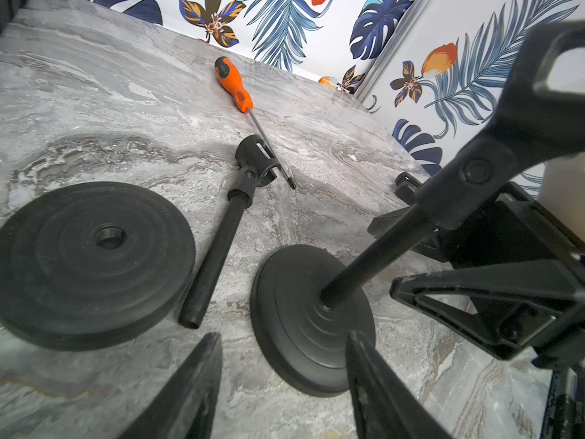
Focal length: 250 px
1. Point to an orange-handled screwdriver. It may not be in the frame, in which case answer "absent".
(234, 85)
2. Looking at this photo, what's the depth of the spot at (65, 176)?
18.2 centimeters.
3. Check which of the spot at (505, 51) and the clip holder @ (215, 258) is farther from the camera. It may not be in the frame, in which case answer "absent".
The spot at (505, 51).
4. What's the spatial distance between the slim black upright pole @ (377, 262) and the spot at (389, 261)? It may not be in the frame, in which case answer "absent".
0.7 centimeters.
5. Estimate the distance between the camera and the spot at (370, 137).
59.7 centimeters.
